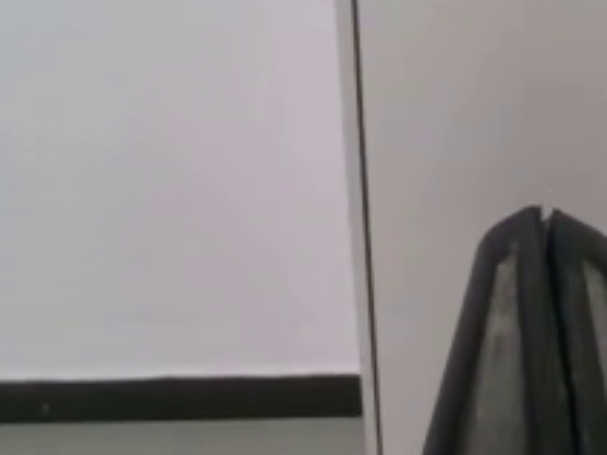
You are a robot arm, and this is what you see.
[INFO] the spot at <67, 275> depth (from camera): 102.2 centimetres
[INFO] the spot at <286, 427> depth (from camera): 112.3 centimetres
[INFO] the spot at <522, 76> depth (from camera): 52.8 centimetres
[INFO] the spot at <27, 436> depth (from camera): 115.3 centimetres
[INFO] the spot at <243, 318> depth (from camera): 104.7 centimetres
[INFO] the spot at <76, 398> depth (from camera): 113.0 centimetres
